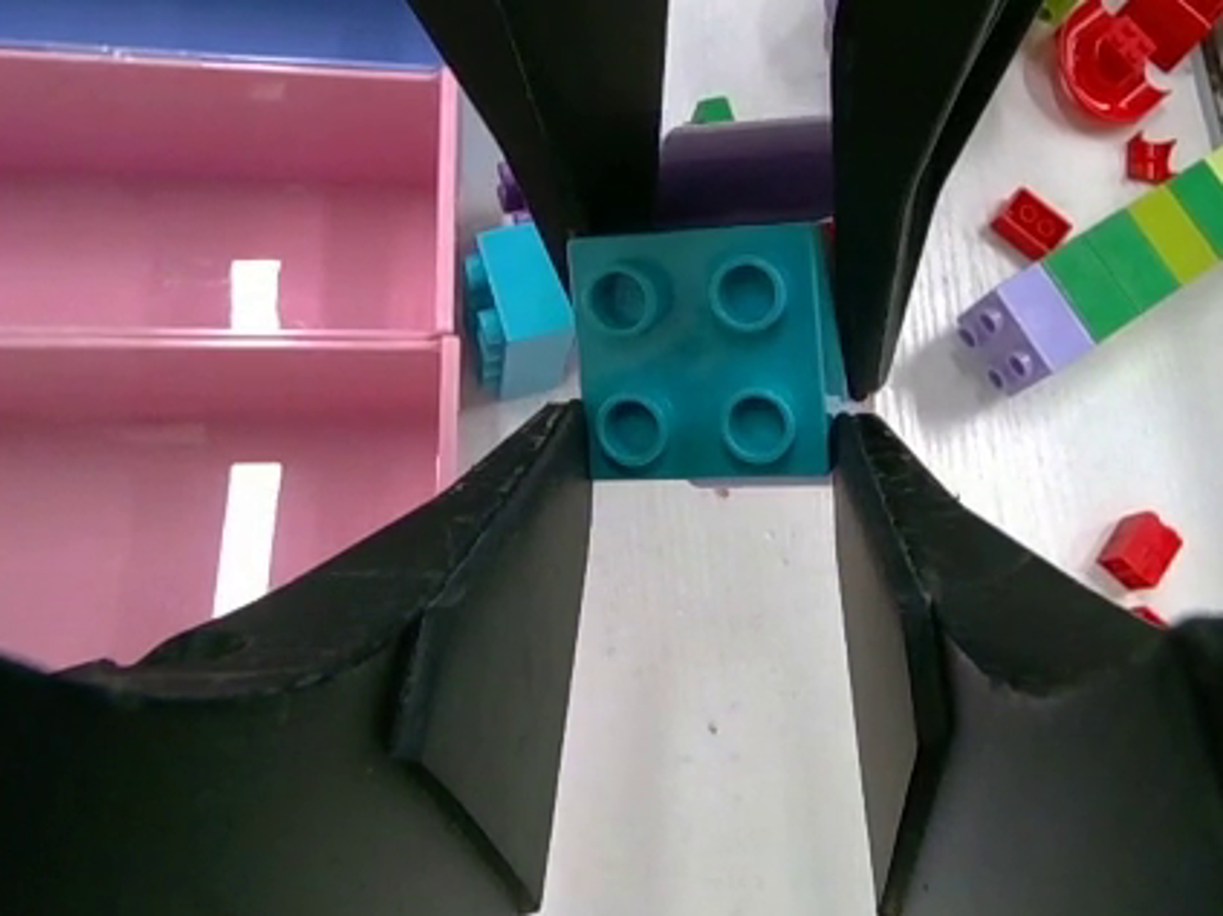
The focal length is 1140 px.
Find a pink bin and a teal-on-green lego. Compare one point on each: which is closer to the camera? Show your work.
Pink bin: pixel (143, 353), depth: about 26.7 cm
Teal-on-green lego: pixel (706, 339), depth: about 13.7 cm
Comparison: 13.7 < 26.7
Closer to the camera: teal-on-green lego
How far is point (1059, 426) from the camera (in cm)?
38.8
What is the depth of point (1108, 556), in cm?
36.9
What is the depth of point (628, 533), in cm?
34.5
